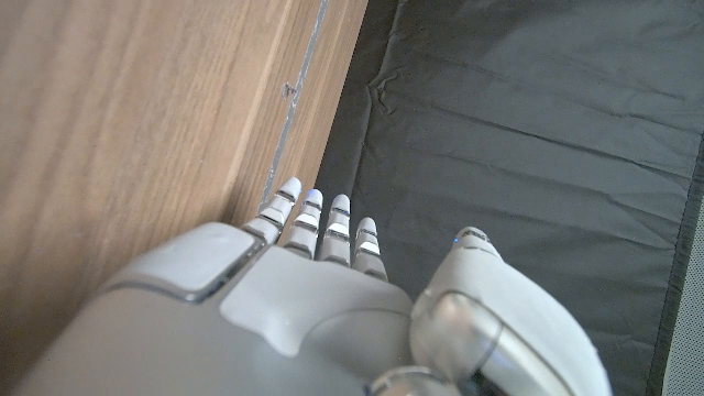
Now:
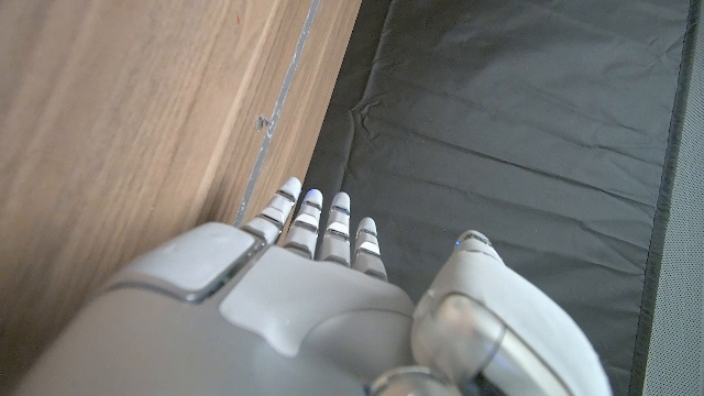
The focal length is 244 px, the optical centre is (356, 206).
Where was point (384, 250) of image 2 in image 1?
[401, 228]
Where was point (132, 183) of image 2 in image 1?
[186, 134]
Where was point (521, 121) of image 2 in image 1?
[546, 91]
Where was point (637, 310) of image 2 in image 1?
[665, 285]
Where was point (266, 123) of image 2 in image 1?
[292, 91]
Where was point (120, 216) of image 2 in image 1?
[178, 165]
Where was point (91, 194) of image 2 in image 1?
[157, 139]
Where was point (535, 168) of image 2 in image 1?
[559, 140]
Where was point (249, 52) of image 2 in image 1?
[278, 15]
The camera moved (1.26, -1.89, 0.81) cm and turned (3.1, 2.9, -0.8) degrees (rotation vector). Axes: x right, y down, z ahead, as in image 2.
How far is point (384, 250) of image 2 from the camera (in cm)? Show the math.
Same point in image 1: (401, 228)
Lens distortion: small
Corrected for the turn = (401, 228) rotated by (-3.1, -2.9, 0.8) degrees = (388, 242)
Shift in y = 242 − 250 = -8 px, too small to triangulate
Depth ≈ 52.6 cm
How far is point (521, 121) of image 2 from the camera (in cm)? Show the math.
Same point in image 1: (546, 91)
Lens distortion: small, but non-square pixels can throw off triangulation
Depth ≈ 58.7 cm
